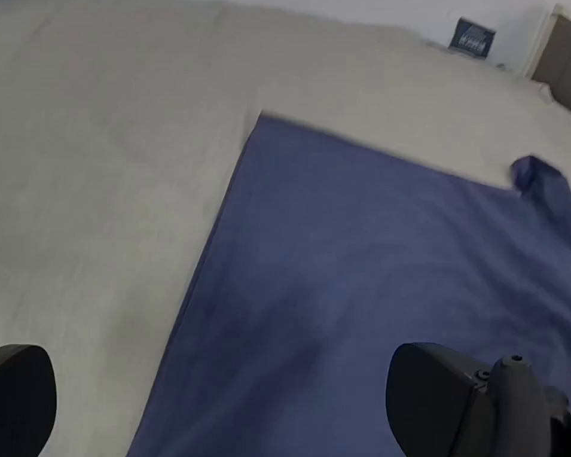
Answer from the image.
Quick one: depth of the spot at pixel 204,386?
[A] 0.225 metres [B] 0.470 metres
[A] 0.225 metres
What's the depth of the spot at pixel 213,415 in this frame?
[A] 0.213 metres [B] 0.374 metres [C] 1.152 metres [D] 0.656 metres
[A] 0.213 metres
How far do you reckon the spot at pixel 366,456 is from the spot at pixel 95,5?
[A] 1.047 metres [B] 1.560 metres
[A] 1.047 metres
